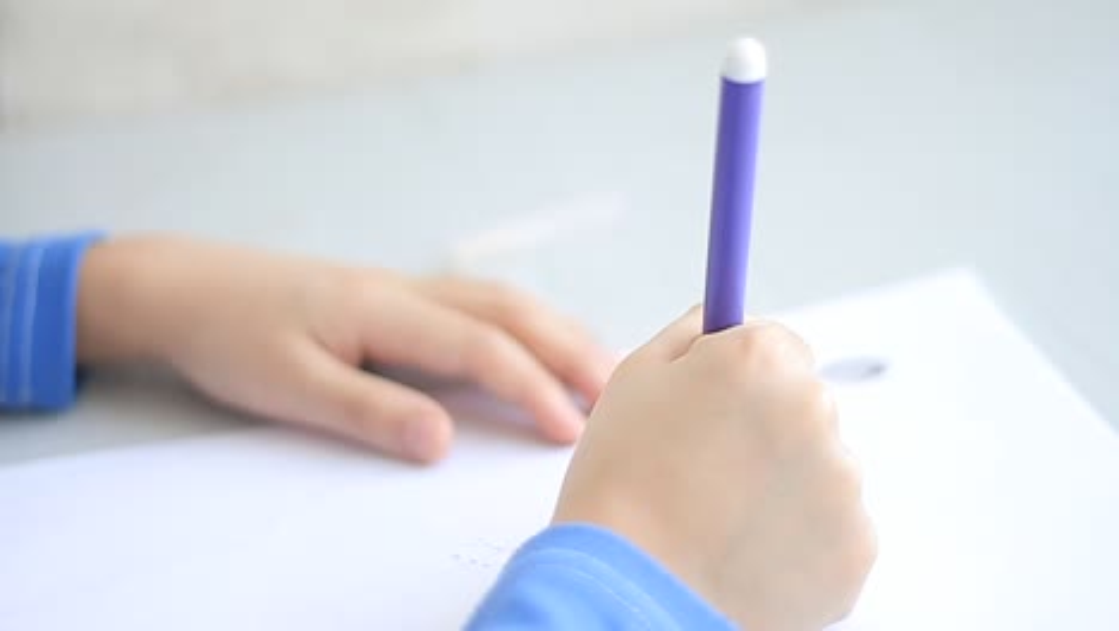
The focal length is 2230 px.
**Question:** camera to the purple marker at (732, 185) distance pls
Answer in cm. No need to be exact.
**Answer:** 54 centimetres

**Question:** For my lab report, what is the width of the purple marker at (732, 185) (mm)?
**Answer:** 9 millimetres

